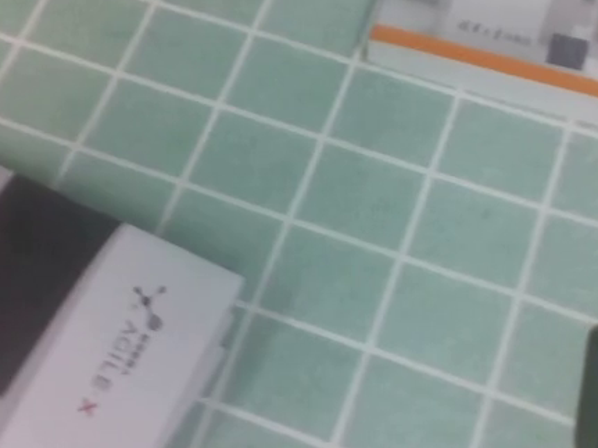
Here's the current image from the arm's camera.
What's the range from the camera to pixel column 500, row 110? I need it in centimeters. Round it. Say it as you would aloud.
thirty-six centimetres
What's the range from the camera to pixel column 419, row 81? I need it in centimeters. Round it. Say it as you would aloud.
thirty-seven centimetres
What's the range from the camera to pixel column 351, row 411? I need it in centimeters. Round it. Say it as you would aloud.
thirty-one centimetres
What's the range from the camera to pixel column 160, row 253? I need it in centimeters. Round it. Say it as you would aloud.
thirty-two centimetres
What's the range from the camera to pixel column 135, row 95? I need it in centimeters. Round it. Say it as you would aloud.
thirty-seven centimetres
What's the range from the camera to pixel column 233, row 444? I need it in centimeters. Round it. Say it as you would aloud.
thirty-one centimetres
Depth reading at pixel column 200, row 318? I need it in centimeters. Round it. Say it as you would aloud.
thirty-one centimetres
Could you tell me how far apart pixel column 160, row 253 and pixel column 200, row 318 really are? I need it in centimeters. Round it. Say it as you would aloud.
three centimetres
